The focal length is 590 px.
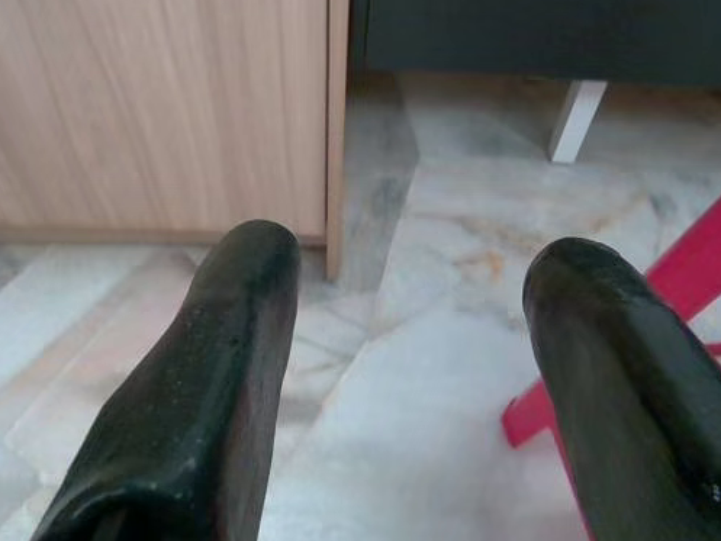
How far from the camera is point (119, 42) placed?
50.0 cm

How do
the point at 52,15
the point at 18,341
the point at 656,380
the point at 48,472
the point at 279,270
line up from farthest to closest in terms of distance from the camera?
the point at 18,341
the point at 48,472
the point at 52,15
the point at 279,270
the point at 656,380

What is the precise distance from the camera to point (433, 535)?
0.594 m

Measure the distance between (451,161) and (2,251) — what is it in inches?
25.69

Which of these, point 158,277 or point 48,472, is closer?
point 48,472

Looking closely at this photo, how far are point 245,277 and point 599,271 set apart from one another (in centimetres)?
5.2

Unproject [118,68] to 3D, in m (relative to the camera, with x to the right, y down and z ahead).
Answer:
(-0.216, -0.180, 0.521)

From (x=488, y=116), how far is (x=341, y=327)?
1.656 feet

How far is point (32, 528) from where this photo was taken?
0.580 metres

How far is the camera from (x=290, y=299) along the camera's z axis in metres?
0.103

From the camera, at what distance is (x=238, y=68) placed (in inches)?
20.52

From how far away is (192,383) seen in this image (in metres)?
0.062

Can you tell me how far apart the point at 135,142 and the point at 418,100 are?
57.8cm

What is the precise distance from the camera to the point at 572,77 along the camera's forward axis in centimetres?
71.3

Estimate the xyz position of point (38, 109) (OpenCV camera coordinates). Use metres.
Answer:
(-0.305, -0.153, 0.555)

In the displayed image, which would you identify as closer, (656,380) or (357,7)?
(656,380)

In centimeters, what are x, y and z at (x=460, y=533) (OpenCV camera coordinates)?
(10.1, 26.2, 59.6)

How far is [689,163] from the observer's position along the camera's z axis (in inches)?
38.28

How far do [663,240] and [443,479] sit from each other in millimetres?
506

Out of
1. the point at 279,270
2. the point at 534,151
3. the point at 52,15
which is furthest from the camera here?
the point at 534,151

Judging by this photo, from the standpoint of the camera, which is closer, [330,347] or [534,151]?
[330,347]

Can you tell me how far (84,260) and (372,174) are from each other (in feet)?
1.382

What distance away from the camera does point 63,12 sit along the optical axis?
477 mm
